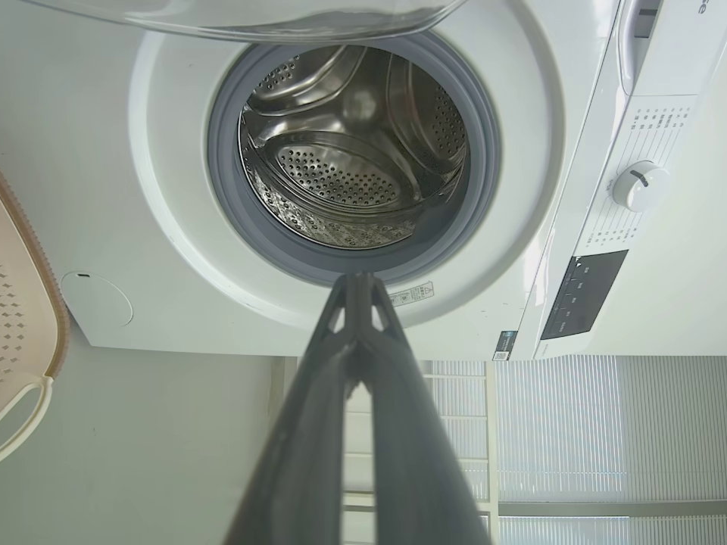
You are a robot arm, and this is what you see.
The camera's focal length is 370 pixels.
camera range to the spot at pixel (204, 433): 43.8 inches
farther object (the spot at pixel (66, 341) | the spot at pixel (246, 450)): the spot at pixel (246, 450)
camera range to the spot at pixel (667, 35): 13.3 inches
the spot at pixel (718, 221) depth value: 19.0 inches
camera-to-spot at pixel (151, 473) distance: 33.8 inches
